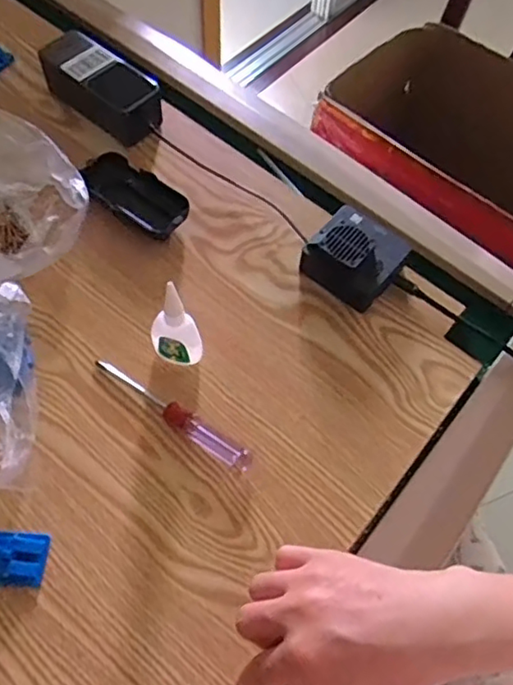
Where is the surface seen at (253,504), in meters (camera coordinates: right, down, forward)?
(-0.002, 0.123, 0.470)

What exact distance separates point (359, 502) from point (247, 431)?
0.340 feet

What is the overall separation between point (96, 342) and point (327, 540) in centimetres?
24.9

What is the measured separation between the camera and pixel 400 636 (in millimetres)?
320

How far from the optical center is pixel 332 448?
492 millimetres

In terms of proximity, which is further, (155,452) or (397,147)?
(397,147)

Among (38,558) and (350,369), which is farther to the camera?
(350,369)

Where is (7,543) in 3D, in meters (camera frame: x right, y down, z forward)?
(-0.171, 0.138, 0.433)

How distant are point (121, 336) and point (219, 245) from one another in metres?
0.13

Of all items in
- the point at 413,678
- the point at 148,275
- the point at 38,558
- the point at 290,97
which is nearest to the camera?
the point at 413,678

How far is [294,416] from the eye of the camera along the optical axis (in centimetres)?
50.3

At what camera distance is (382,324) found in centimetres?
54.8

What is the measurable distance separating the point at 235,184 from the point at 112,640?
412 millimetres

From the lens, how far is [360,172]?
2.113 ft

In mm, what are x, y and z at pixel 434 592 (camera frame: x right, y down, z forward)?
(97, 136, 335)

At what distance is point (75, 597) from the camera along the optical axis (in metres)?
0.43

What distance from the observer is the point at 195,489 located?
1.553ft

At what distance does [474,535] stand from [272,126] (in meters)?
0.50

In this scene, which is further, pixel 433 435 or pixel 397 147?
pixel 397 147

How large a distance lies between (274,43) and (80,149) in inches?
62.25

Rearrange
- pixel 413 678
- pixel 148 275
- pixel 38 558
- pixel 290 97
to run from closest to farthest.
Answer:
pixel 413 678 → pixel 38 558 → pixel 148 275 → pixel 290 97

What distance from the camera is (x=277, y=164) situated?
25.83 inches

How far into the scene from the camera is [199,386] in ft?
1.68
